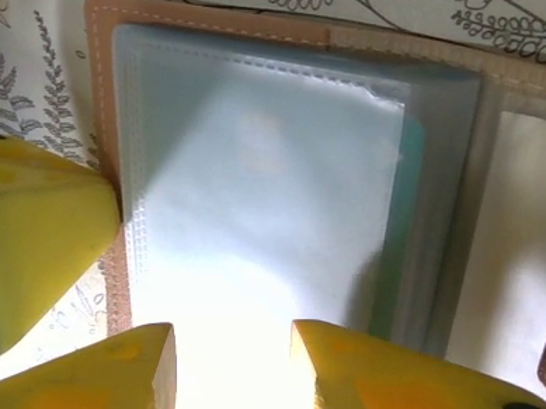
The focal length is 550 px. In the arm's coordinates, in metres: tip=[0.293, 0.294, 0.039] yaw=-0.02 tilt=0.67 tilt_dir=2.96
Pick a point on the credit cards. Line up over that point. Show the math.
Credit cards: pixel (416, 210)
Spot straight below the gripper: (269, 315)
Offset right in the image: about 0.024 m
Offset up in the image: about 0.028 m
Image right, in the arm's axes = (cos(yaw), sin(yaw)) = (cos(-0.02), sin(-0.02)) = (1.000, -0.020)
Image up, in the arm's axes = (-sin(yaw), cos(yaw)) = (0.020, 1.000)
Move = offset right * image right + offset up * image up = 0.024 * (1.000, -0.020) + 0.028 * (0.020, 1.000) = (0.025, 0.028) m
Target = tip + move = (0.293, 0.294) + (0.025, 0.028) = (0.318, 0.322) m
Distance to move = sqrt(0.025^2 + 0.028^2) = 0.038 m
Lined up already (within 0.02 m)? 0.038 >= 0.02, so no
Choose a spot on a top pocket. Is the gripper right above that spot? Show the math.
Top pocket: pixel (265, 197)
Spot straight below the gripper: (269, 315)
Offset right in the image: about 0.000 m
Offset up in the image: about 0.024 m
Image right, in the arm's axes = (cos(yaw), sin(yaw)) = (cos(-0.02), sin(-0.02)) = (1.000, -0.020)
Image up, in the arm's axes = (-sin(yaw), cos(yaw)) = (0.020, 1.000)
Move = offset right * image right + offset up * image up = 0.000 * (1.000, -0.020) + 0.024 * (0.020, 1.000) = (0.000, 0.024) m
Target = tip + move = (0.293, 0.294) + (0.000, 0.024) = (0.293, 0.318) m
Distance to move = sqrt(0.000^2 + 0.024^2) = 0.024 m
Lined up (within 0.02 m)? 0.024 >= 0.02, so no
